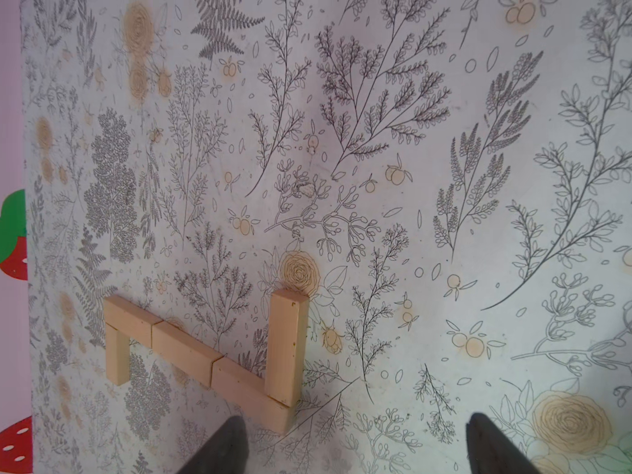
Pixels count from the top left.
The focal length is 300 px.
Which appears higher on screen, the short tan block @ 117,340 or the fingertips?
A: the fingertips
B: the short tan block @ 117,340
B
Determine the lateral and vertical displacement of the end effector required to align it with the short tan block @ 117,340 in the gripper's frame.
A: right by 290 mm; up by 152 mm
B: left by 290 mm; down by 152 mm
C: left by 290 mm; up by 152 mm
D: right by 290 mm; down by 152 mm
B
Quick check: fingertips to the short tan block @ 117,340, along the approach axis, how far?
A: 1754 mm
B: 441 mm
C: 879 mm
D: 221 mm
D
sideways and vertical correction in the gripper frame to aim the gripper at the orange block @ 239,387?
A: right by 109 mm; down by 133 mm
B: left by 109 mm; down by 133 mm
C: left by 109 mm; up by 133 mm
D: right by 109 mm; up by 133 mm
B
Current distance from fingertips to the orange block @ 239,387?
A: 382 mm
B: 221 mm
B
